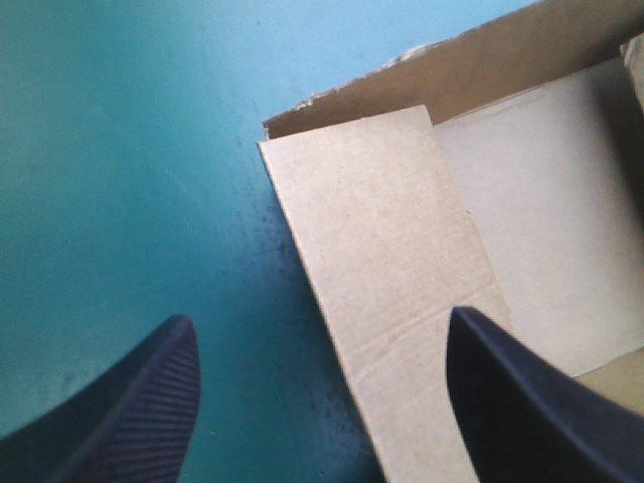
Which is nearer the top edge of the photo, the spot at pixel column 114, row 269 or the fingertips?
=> the spot at pixel column 114, row 269
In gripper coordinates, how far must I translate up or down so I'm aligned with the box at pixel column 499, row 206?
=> down 35 mm
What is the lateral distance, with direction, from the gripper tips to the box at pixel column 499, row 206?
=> right 116 mm
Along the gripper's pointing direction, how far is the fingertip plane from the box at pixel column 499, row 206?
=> 199 mm
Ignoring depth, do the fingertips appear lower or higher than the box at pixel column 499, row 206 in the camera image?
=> lower
